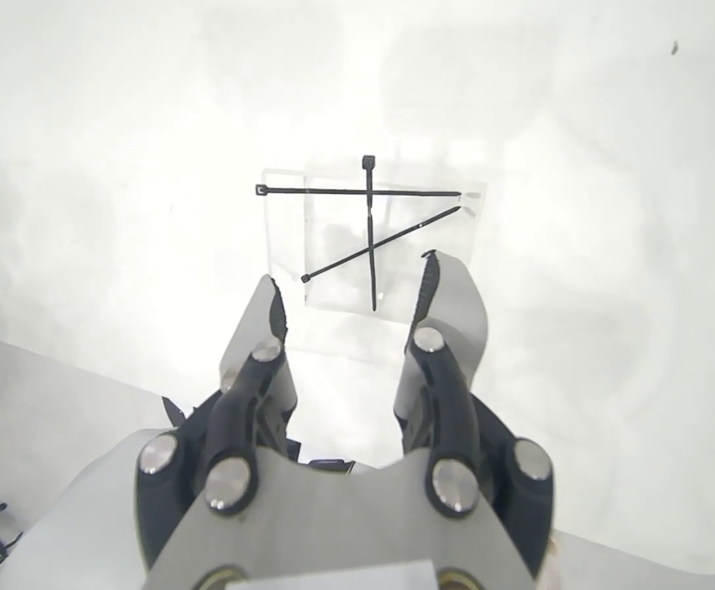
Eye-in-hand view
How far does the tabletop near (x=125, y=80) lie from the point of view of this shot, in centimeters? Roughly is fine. Approximately 16 centimeters
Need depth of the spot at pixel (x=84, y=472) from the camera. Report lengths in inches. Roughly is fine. Approximately 17 inches
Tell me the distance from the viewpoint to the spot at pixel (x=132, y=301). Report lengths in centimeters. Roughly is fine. Approximately 23 centimeters
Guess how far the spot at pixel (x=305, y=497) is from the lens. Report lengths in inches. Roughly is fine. Approximately 3 inches
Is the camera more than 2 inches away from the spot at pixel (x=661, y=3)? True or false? True
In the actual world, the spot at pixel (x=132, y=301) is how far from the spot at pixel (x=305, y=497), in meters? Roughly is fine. Approximately 0.24 meters
